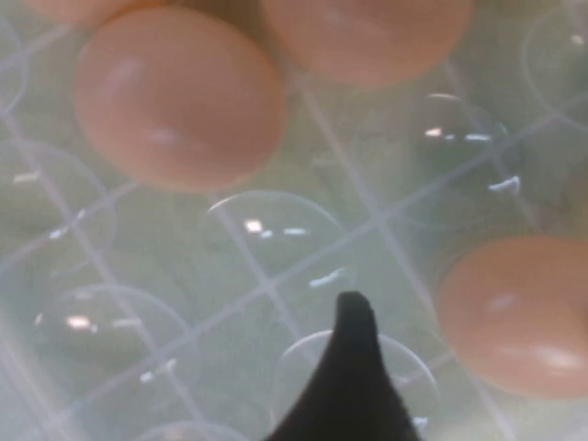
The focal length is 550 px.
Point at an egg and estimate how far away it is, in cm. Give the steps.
Location: (514, 313)
Edges: (512, 238), (512, 390)
Apparent size = 390 - 238 = 152 px
Actual size ≈ 4.0 cm
Distance from the camera = focal length * actual size / apparent size = 550 * 4.0 / 152 = 14.5 cm
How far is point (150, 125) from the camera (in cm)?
13.7
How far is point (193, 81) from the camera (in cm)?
13.5
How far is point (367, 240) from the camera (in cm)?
17.4
